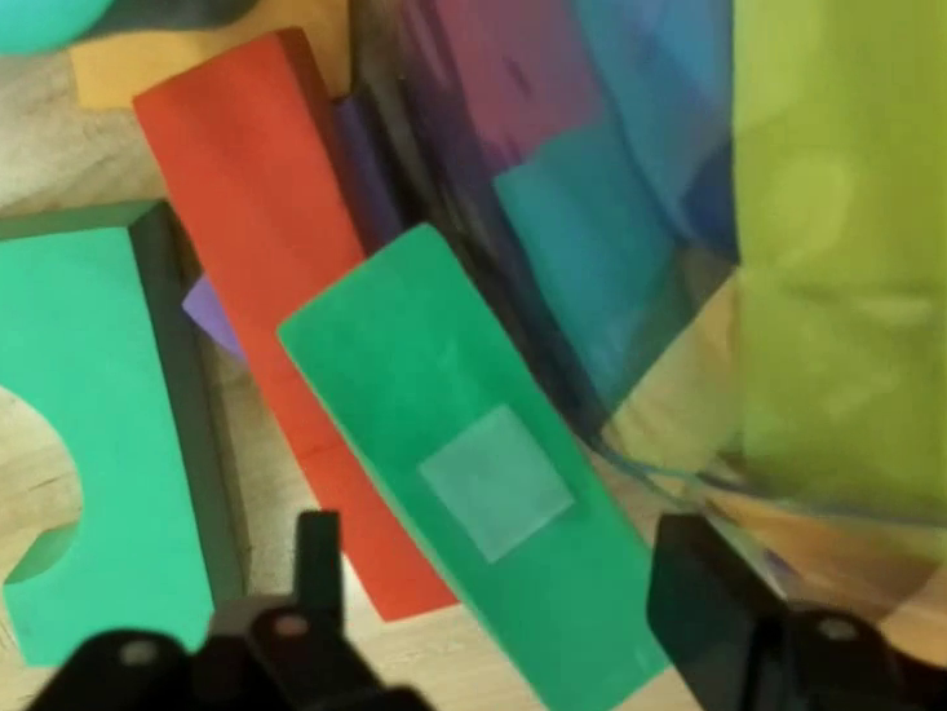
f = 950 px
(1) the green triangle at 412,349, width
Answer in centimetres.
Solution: 3.6 centimetres.
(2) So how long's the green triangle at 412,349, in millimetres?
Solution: 101 millimetres.
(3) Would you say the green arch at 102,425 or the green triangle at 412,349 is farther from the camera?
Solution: The green arch.
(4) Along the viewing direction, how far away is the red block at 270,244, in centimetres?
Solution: 21.9 centimetres.
